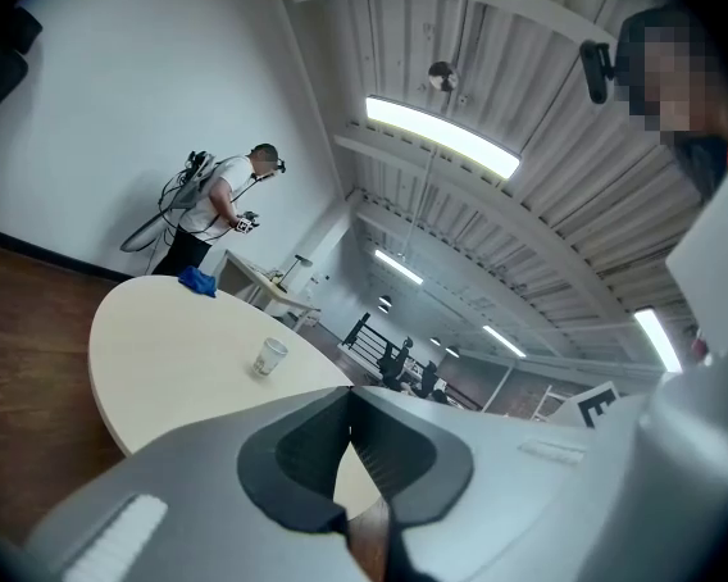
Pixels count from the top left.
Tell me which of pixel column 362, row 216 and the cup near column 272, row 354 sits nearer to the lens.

the cup near column 272, row 354

